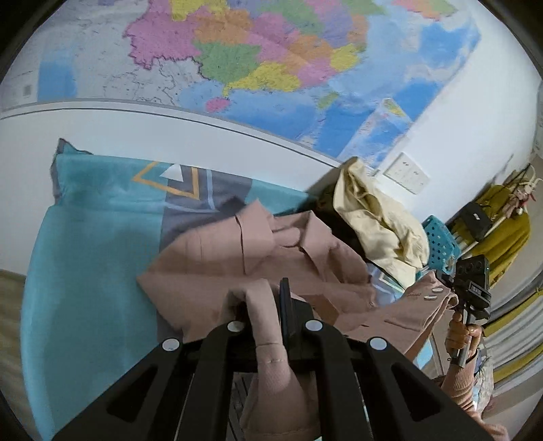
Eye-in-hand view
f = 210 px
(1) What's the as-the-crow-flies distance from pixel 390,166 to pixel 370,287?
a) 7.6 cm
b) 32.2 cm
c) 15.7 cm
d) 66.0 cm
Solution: b
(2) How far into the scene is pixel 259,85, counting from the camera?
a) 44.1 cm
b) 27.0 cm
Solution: b
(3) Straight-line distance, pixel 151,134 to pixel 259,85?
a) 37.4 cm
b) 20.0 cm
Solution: b
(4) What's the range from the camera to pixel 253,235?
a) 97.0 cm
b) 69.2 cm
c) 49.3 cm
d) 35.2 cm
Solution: d
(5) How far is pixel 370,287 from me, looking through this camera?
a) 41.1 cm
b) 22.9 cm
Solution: a
